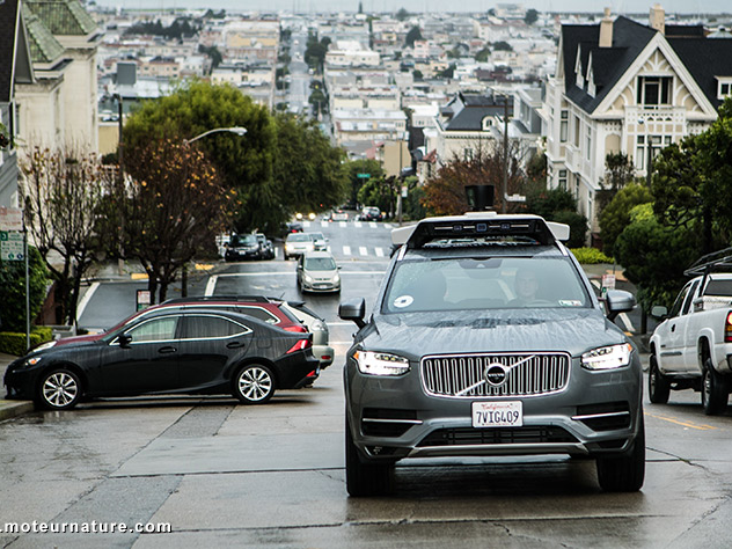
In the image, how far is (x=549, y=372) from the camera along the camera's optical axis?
8794 mm

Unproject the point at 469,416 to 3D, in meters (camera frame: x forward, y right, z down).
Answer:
(8.73, 0.71, 0.97)

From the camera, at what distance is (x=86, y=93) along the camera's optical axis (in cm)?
7001

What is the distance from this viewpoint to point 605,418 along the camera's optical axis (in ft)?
28.9

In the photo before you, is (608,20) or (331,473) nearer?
(331,473)

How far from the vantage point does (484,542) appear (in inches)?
319

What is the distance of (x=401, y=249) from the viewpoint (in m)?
11.1

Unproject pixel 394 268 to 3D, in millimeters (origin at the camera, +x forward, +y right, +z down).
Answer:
(10532, 234, -52)

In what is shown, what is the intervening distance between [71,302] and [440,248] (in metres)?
28.8

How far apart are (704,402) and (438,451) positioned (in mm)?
9470

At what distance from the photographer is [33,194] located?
42.6 meters

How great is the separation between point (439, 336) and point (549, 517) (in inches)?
58.0

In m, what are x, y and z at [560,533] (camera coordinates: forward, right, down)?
(8.25, 1.25, 1.67)

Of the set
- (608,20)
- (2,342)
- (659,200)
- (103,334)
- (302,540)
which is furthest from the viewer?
(608,20)

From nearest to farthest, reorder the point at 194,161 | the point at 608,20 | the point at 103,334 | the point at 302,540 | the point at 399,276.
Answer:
the point at 302,540 → the point at 399,276 → the point at 103,334 → the point at 194,161 → the point at 608,20

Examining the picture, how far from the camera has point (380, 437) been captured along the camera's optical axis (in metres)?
8.98

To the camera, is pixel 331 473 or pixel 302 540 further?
pixel 331 473

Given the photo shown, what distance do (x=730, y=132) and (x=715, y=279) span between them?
10.0m

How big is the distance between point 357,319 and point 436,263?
2.61 ft

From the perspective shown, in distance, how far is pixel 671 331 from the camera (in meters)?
19.4

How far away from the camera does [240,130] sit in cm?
5151

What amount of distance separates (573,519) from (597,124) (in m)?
59.1

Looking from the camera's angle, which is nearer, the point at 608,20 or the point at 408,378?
the point at 408,378
